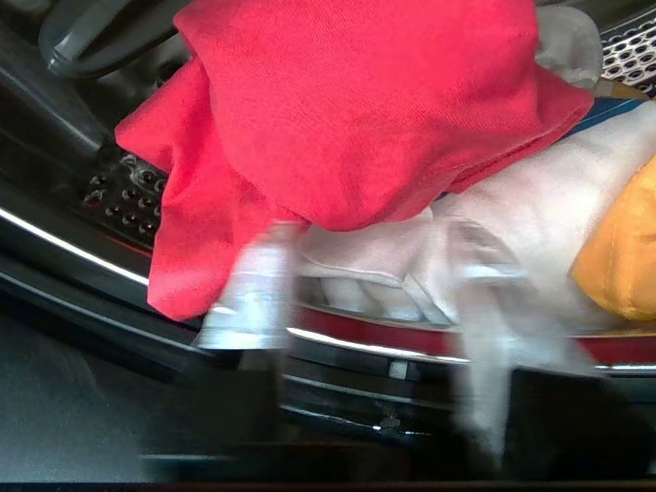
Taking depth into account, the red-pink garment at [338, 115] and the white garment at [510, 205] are 8 centimeters apart.
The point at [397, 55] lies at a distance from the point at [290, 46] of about 3 centimeters.
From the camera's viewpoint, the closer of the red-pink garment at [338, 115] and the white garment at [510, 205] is the red-pink garment.
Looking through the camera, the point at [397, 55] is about 11 centimeters away.
